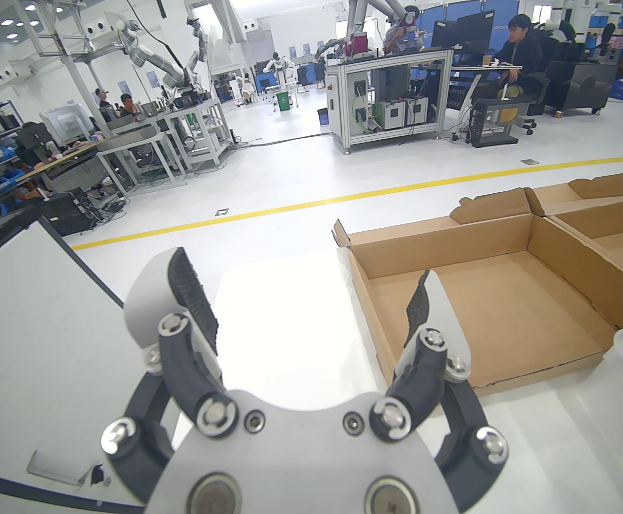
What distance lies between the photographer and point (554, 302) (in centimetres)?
30.2

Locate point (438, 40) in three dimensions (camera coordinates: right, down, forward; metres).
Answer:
(1.571, -2.556, 2.497)

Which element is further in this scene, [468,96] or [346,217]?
[468,96]

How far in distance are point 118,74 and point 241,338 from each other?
5983mm

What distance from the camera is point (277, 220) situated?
199.3cm

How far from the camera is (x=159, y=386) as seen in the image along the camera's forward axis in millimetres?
75

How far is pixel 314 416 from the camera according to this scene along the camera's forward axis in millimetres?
60

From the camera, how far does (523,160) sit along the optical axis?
2.08m

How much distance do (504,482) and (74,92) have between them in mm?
5728

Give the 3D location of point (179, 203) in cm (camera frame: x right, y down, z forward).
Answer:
(-144.9, -65.7, 268.5)

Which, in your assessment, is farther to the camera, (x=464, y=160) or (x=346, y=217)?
(x=464, y=160)

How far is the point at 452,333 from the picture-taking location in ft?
0.29

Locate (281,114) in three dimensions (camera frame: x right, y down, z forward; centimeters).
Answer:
(-55.2, -356.3, 559.8)

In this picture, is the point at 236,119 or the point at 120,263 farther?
the point at 236,119

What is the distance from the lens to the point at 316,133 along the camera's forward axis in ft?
12.88

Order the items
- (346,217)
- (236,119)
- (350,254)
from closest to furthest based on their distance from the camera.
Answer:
1. (350,254)
2. (346,217)
3. (236,119)

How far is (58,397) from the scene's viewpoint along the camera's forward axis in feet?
1.24

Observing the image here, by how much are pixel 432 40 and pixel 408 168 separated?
1743 mm

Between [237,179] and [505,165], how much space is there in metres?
2.86

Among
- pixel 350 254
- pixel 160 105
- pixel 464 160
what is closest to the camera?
pixel 350 254

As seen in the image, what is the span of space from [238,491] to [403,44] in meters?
3.85

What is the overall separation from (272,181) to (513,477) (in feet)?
9.09

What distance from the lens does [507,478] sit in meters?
0.19
